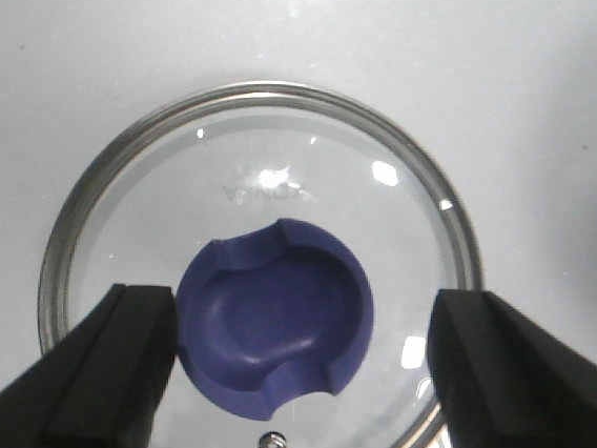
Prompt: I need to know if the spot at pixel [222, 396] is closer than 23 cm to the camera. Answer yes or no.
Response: Yes.

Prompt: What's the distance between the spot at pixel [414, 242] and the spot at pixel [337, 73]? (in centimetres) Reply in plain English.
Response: The spot at pixel [414, 242] and the spot at pixel [337, 73] are 7.9 cm apart.

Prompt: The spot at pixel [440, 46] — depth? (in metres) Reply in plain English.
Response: From where the picture was taken, the spot at pixel [440, 46] is about 0.218 m away.

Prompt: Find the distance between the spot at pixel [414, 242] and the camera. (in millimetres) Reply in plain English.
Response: The z-distance from the camera to the spot at pixel [414, 242] is 218 mm.

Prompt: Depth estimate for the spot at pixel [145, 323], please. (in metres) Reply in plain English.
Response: The range from the camera to the spot at pixel [145, 323] is 0.095 m.

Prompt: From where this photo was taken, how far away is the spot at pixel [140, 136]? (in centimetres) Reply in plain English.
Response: The estimated depth of the spot at pixel [140, 136] from the camera is 21.2 cm.

